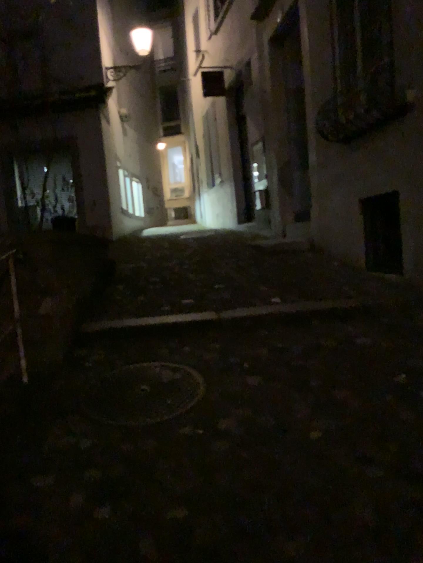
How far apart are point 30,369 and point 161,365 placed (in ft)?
2.56

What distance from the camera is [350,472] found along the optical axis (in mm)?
1871

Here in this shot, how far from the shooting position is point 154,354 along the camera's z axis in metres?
3.05

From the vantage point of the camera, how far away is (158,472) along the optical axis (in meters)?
1.90

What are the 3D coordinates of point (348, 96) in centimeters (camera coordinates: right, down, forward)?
(117, -153, 392)

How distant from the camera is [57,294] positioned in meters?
2.98

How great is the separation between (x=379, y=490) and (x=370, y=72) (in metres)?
3.29

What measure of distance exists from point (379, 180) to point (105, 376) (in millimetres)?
3038

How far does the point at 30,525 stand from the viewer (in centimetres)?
166

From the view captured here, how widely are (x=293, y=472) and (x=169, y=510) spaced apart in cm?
53

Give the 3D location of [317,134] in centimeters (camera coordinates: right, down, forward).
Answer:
(111, -148, 480)

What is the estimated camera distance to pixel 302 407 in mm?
2371

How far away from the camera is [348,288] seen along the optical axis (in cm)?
410

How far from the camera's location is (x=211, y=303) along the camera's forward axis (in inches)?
154

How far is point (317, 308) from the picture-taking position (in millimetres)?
3646

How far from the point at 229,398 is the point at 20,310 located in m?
1.41

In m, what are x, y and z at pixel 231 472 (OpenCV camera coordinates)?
(0.09, 0.81, 1.89)
